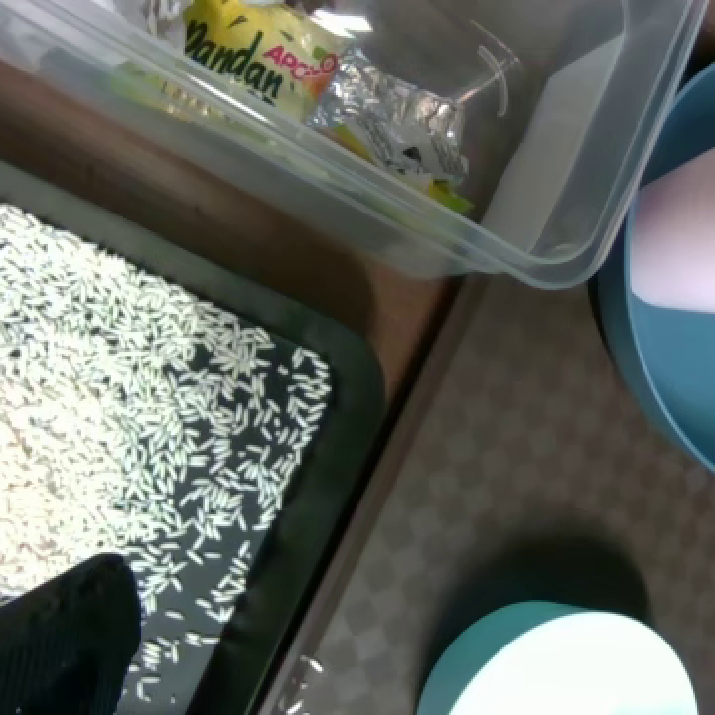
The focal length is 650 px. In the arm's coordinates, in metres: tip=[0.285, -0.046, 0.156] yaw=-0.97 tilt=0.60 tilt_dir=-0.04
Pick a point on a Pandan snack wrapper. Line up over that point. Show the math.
Pandan snack wrapper: pixel (255, 66)
Spot straight below the gripper: (267, 450)
Gap right in the image ≈ -0.008 m
Gap up in the image ≈ 0.142 m
Image right, in the arm's axes = (cos(yaw), sin(yaw)) = (cos(-0.97), sin(-0.97)) = (0.565, -0.825)
Image up, in the arm's axes = (-sin(yaw), cos(yaw)) = (0.825, 0.565)
Move = gap right × image right + gap up × image up = -0.008 × (0.565, -0.825) + 0.142 × (0.825, 0.565) = (0.113, 0.087) m
Target = tip + move = (0.285, -0.046) + (0.113, 0.087) = (0.398, 0.041) m
Length of the move = √(0.113² + 0.087²) = 0.143 m
Lined up already (within 0.02 m)? 0.143 ≥ 0.02, so no
